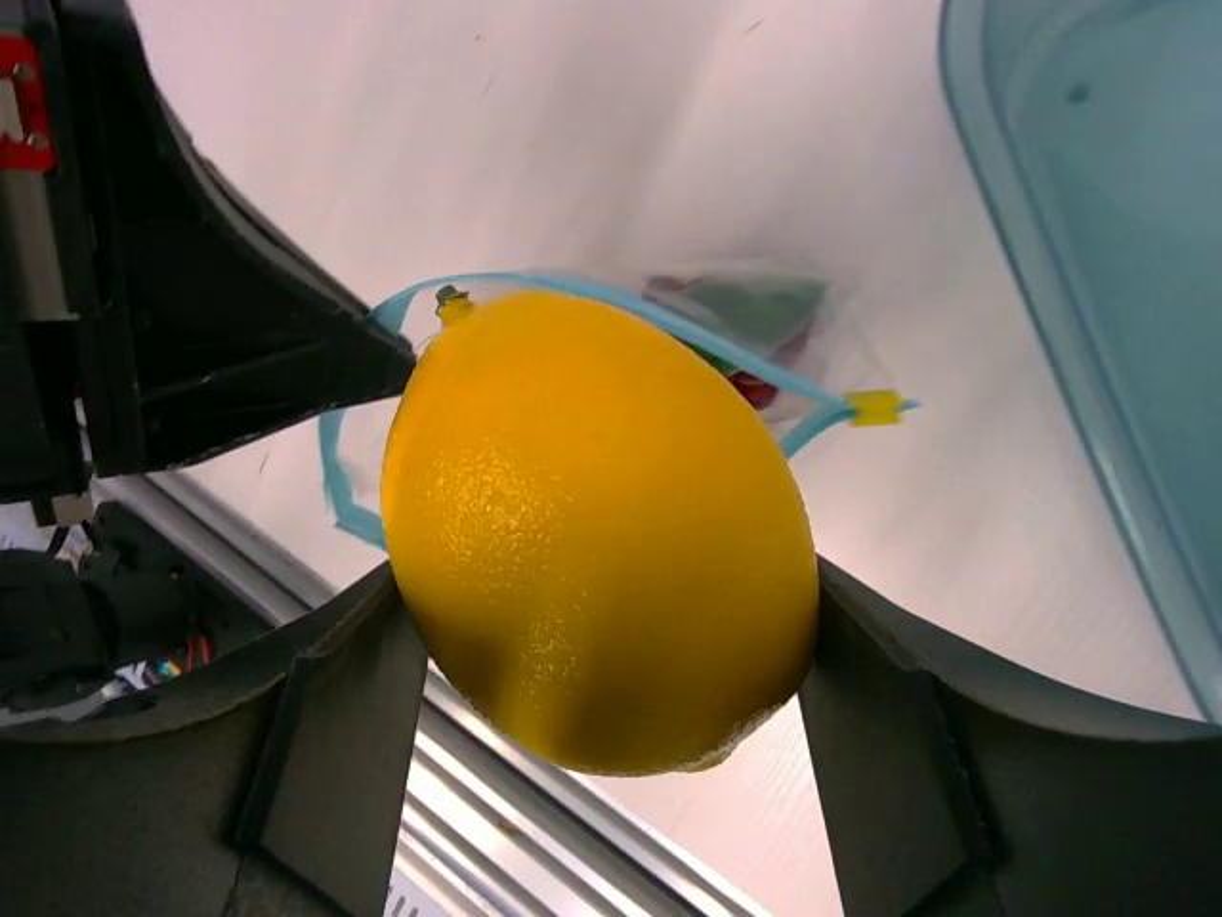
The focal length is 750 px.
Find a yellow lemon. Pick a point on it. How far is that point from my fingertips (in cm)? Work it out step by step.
Where the fingertips would meet: pixel (609, 564), depth ≈ 14.9 cm
Yellow lemon: pixel (596, 526), depth ≈ 10.6 cm
Forward = object depth - fingertip depth = 10.6 - 14.9 = -4.3 cm
Right of the fingertips ≈ -0.1 cm
Down from the fingertips ≈ -1.1 cm
Total distance = √(forward² + right² + down²) = √((-4.3)² + (-0.1)² + (-1.1)²) = 4.4 cm
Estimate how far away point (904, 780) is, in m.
0.088
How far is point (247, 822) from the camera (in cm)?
7.1
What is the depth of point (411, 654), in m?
0.127
